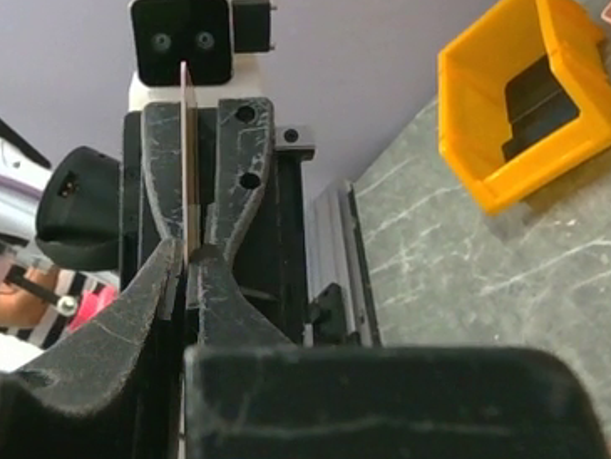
- please estimate depth for the yellow bin
- 49.5 centimeters
- Not the length, the width: how wide is the yellow bin?
- 17.7 centimeters
